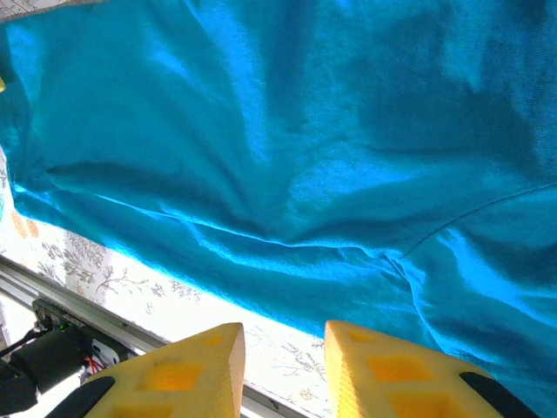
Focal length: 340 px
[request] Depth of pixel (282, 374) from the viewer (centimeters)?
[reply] Looks like 25.5 centimeters.
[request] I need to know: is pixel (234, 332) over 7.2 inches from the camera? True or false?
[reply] False.
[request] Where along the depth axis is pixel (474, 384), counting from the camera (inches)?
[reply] It's 2.3 inches away.
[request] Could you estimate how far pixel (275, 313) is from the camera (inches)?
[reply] Roughly 8.9 inches.
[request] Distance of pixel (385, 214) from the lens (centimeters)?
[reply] 16.2 centimeters, roughly.
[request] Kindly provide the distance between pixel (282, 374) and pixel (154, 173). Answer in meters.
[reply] I get 0.177 meters.
